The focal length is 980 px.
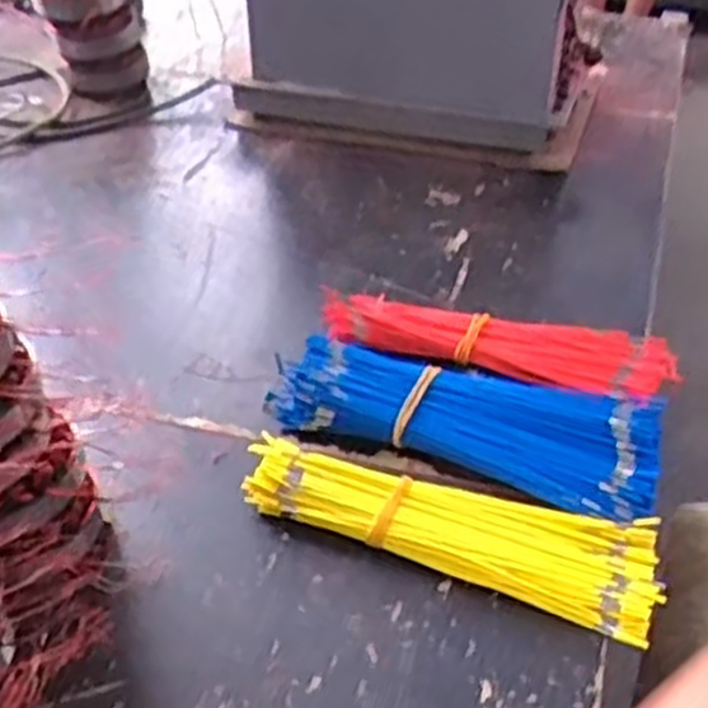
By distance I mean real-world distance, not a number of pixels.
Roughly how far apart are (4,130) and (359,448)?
0.578 m

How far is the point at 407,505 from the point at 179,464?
0.152m

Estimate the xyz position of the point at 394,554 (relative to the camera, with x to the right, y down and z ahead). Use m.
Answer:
(0.023, 0.114, 0.544)

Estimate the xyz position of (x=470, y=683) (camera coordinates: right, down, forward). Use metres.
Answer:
(0.059, 0.166, 0.476)

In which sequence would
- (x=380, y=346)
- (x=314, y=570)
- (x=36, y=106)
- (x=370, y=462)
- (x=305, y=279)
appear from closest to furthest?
1. (x=314, y=570)
2. (x=370, y=462)
3. (x=380, y=346)
4. (x=305, y=279)
5. (x=36, y=106)

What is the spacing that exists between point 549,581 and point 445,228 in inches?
15.93

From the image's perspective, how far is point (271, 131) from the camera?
99.3 centimetres

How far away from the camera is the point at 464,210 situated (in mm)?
863

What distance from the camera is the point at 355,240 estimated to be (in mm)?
839

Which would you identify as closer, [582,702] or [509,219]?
[582,702]

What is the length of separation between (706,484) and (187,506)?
3.257ft

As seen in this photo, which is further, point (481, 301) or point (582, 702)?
point (481, 301)

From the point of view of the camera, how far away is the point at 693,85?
2.451 meters

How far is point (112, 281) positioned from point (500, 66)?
44.3cm

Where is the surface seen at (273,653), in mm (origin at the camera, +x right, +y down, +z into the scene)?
(-41, 154, 496)

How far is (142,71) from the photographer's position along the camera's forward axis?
42.20 inches

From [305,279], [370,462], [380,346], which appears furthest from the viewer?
[305,279]

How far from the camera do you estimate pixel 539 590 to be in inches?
19.99

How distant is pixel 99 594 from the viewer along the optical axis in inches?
20.64

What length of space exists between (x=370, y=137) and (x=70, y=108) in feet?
1.016

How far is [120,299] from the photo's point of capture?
2.559 ft

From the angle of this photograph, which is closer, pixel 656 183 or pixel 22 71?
pixel 656 183

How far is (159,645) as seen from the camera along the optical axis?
51.0cm
